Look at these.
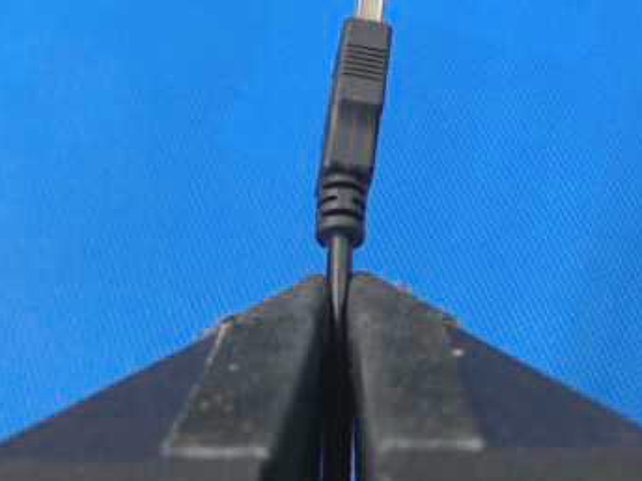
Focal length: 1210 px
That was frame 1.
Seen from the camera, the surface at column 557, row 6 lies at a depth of 11.7 in.
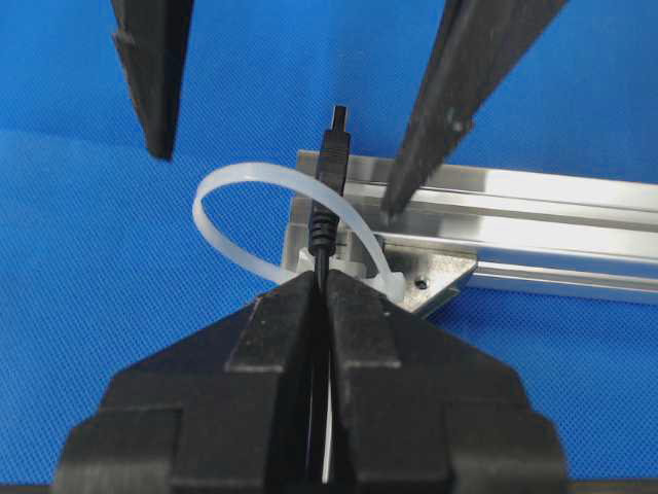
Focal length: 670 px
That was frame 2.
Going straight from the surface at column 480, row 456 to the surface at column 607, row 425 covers 5.6 in.
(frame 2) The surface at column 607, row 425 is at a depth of 7.8 in.
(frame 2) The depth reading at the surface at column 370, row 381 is 3.5 in.
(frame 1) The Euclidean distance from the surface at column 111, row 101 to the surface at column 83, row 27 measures 0.9 in.
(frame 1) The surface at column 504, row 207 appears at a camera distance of 10.5 in.
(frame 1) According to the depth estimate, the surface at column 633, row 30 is 11.5 in from the camera.
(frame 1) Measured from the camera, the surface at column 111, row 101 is 11.1 in away.
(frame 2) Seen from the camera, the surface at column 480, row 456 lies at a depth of 3.0 in.
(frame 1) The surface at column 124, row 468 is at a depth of 3.7 in.
